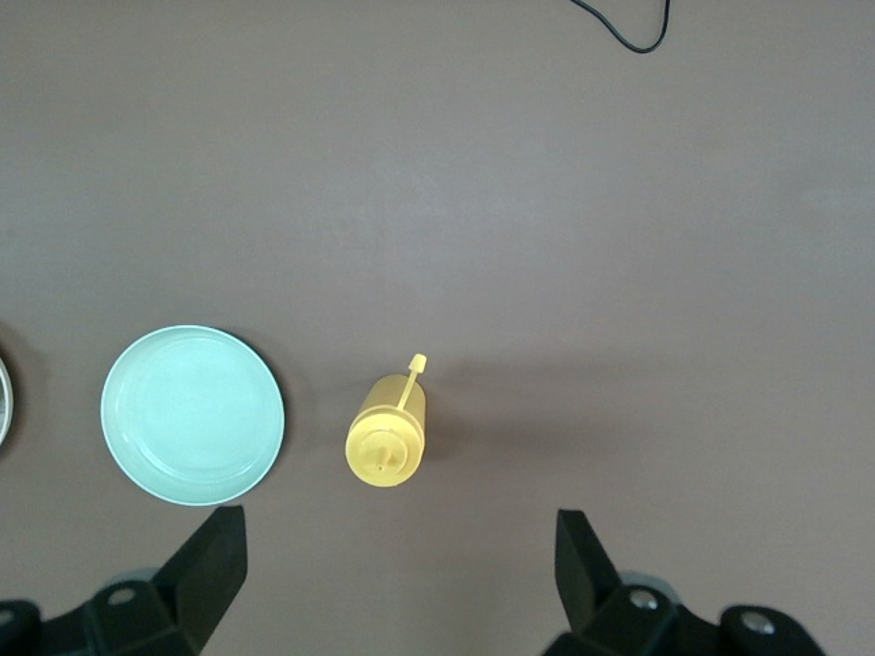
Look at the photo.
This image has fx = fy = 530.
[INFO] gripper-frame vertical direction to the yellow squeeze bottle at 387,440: down
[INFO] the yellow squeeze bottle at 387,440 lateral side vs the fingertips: left
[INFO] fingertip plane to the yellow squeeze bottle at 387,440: 0.244m
